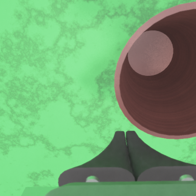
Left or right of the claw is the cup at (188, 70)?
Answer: right
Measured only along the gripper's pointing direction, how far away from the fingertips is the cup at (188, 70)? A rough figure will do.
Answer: 5 cm
